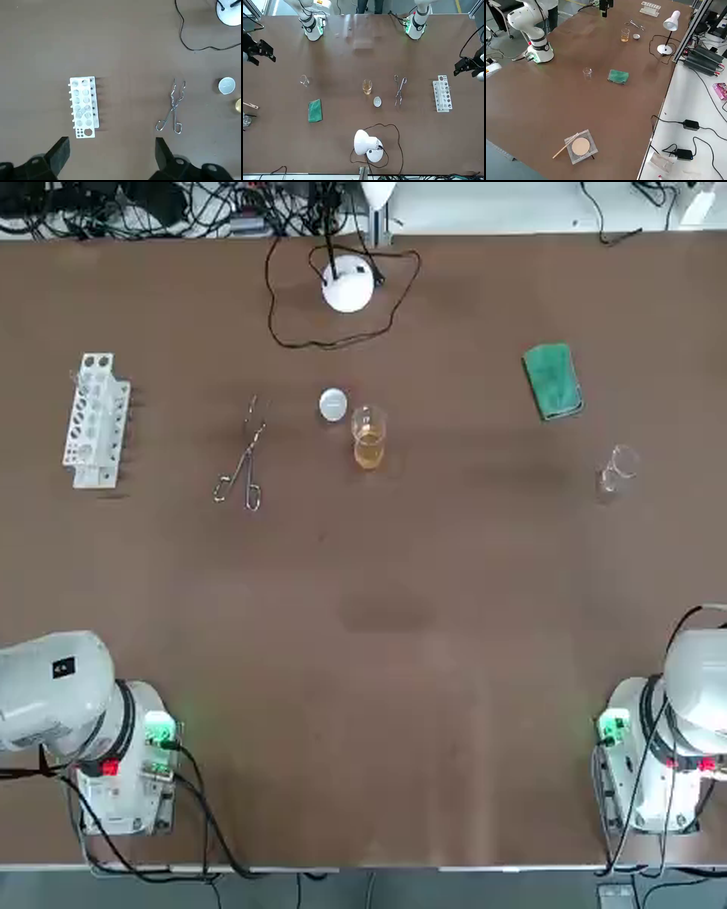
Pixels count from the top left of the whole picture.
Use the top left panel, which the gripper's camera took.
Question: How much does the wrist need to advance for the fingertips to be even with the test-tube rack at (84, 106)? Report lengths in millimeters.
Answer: About 359 mm, forward only.

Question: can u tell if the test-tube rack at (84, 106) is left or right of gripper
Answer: I'd say left.

